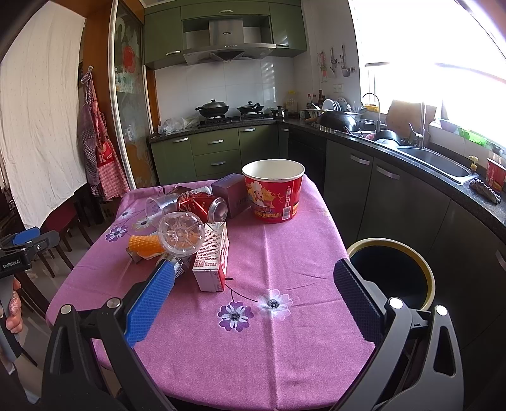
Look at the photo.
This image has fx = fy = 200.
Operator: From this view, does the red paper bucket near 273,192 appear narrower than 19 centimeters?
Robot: Yes.
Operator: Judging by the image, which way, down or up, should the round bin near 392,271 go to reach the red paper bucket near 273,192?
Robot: Up.
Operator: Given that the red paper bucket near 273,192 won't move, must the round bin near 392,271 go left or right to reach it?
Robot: Left.
